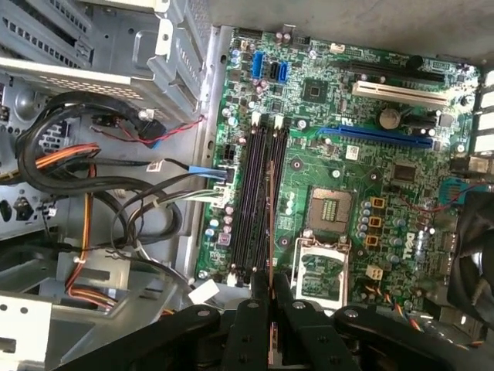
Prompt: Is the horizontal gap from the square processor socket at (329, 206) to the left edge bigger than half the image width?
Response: yes

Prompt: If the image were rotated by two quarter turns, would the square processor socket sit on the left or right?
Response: left

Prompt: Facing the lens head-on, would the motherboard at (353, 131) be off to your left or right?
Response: left

